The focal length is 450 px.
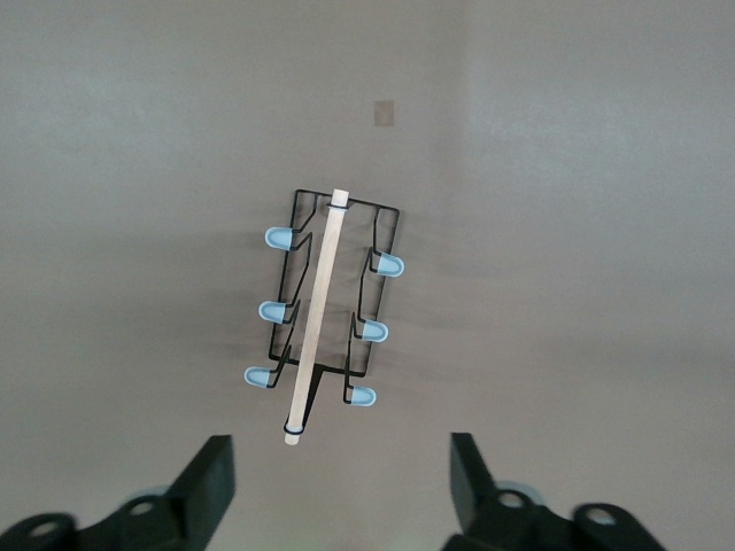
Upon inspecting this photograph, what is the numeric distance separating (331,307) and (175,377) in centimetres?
24.0

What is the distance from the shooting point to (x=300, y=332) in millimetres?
594

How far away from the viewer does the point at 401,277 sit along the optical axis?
1.890 feet

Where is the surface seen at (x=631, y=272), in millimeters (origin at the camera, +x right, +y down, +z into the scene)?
(335, -10, 569)

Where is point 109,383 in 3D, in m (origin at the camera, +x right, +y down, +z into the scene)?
(-0.363, 0.144, 0.614)

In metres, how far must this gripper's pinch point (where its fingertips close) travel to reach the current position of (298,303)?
0.43

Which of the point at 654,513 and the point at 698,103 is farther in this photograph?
the point at 654,513

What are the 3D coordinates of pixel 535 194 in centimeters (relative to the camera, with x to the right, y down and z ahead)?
(20.5, -10.7, 55.1)

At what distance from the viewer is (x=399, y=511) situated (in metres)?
0.65

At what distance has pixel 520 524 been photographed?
0.10 meters

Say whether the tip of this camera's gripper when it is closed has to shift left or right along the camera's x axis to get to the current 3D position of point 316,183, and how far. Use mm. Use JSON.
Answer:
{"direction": "left", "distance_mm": 58}

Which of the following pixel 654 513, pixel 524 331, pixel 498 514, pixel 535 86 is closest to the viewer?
pixel 498 514

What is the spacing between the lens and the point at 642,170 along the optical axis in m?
0.54

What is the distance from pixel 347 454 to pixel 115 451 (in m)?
0.34

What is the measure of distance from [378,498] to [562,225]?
1.500 ft

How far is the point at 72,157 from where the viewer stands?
552 millimetres

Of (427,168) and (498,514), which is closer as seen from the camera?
(498,514)

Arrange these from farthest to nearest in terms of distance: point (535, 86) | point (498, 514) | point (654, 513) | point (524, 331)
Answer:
point (654, 513), point (524, 331), point (535, 86), point (498, 514)

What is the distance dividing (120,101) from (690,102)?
0.69m

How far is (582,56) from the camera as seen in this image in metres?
0.52

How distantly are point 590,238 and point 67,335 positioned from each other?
70.5cm

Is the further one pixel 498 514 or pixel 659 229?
pixel 659 229

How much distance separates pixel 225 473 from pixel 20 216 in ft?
1.97

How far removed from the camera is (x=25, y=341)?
0.60 m

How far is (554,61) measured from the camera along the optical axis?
1.704 ft

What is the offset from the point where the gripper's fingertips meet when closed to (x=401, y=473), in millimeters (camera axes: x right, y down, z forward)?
(54, 214, 469)

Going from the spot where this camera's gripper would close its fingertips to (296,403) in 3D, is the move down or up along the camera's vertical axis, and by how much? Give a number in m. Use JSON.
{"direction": "down", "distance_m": 0.058}
